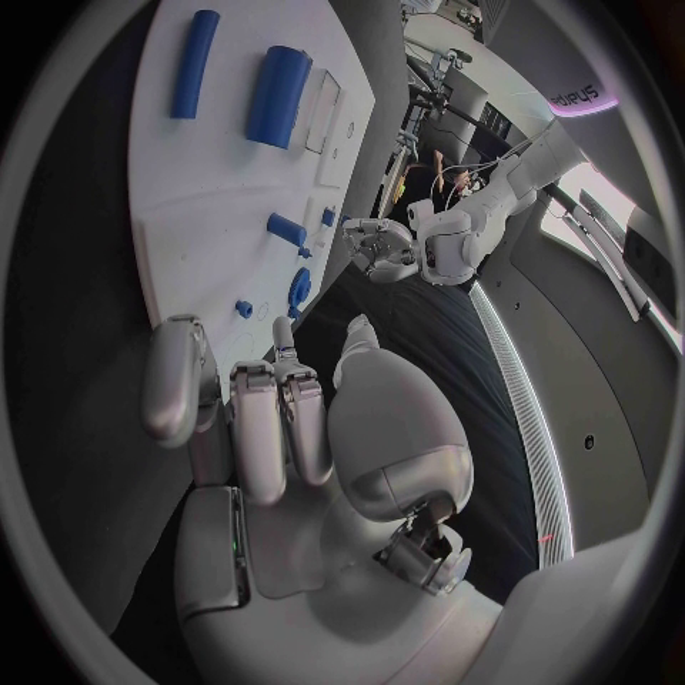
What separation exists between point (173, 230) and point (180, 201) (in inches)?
0.54

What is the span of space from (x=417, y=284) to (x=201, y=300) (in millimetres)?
2079

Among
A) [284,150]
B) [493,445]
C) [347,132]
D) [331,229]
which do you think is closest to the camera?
[284,150]

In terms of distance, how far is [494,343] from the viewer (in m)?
1.713

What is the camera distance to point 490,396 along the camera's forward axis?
1177 mm

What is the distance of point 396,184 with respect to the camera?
60.93 inches

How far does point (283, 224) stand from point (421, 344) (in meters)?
1.285

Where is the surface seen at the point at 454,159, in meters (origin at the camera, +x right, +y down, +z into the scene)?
(0.932, -1.164, 1.098)

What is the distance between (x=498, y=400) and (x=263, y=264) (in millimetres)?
1729

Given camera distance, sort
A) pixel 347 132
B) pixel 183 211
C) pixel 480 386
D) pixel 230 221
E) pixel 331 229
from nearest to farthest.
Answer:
pixel 183 211 → pixel 230 221 → pixel 347 132 → pixel 331 229 → pixel 480 386

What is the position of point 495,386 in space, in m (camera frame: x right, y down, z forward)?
(1.336, 0.297, 1.284)

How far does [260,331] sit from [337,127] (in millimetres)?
250

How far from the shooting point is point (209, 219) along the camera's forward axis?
100 mm

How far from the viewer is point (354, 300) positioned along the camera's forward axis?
126.1 centimetres

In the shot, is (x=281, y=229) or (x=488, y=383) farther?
(x=488, y=383)

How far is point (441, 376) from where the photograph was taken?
44.53 inches

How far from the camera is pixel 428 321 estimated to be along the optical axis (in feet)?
4.955

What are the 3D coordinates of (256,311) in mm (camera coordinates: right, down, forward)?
(-102, -31, 231)

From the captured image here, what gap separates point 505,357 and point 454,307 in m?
0.724

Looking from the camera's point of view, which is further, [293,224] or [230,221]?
[293,224]

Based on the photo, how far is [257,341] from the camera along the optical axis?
0.884 feet

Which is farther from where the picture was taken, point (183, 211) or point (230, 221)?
point (230, 221)

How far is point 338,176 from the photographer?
10.76 inches
